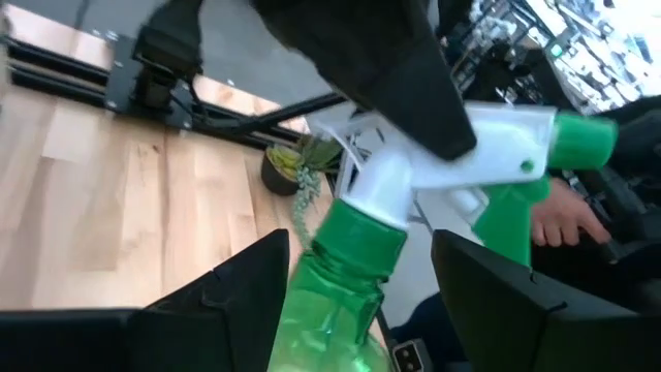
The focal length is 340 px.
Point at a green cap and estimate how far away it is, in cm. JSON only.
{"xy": [586, 134], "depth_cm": 9.4}
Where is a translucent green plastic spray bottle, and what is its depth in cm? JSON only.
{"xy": [492, 184], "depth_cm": 10.4}
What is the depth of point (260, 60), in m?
2.924
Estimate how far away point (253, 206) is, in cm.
56.3
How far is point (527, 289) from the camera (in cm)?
6.5
